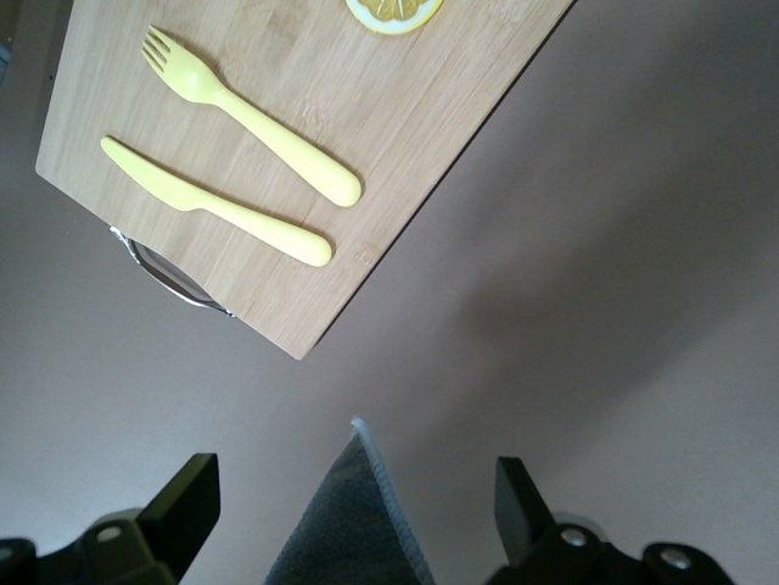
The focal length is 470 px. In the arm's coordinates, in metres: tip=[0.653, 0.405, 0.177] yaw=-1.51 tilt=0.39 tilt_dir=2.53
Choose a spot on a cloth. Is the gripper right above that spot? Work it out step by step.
Cloth: at (353, 536)
Where the gripper would land: (368, 449)
Gap right in the picture ≈ 0.005 m (measured parallel to the ground, though from here the point appears left of the landing spot)
Gap up in the picture ≈ -0.007 m
Picture right, in the arm's axes = (cos(yaw), sin(yaw)) = (cos(-1.51), sin(-1.51)) = (0.061, -0.998)
Picture up, in the arm's axes = (-sin(yaw), cos(yaw)) = (0.998, 0.061)
Move = gap right · picture right + gap up · picture up = 0.005 · (0.061, -0.998) + (-0.007) · (0.998, 0.061) = (-0.007, -0.005) m
Target = tip + move = (0.653, 0.405) + (-0.007, -0.005) = (0.646, 0.400) m
Length of the move = √((-0.007)² + (-0.005)²) = 0.009 m
Lined up (within 0.02 m)? 0.009 < 0.02, so yes
